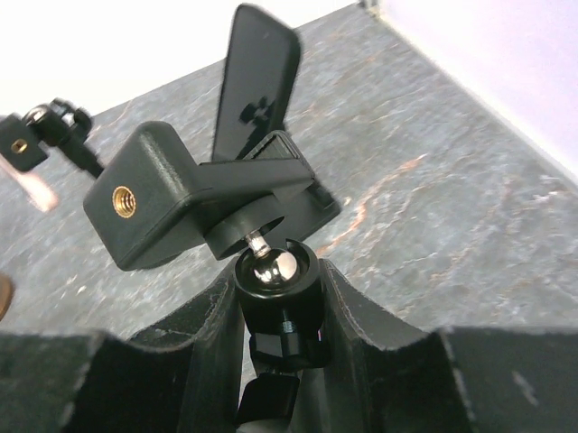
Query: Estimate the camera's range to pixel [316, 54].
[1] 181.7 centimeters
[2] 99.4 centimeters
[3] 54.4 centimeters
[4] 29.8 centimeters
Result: 3
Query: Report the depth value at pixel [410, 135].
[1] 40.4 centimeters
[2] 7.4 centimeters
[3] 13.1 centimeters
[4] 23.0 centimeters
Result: 1
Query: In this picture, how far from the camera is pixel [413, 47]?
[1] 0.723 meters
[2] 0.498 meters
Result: 2
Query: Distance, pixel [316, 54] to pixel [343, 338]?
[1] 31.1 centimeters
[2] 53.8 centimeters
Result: 2
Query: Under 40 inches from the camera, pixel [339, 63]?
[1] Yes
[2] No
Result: 1
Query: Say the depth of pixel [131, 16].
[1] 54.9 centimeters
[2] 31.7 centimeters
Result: 1
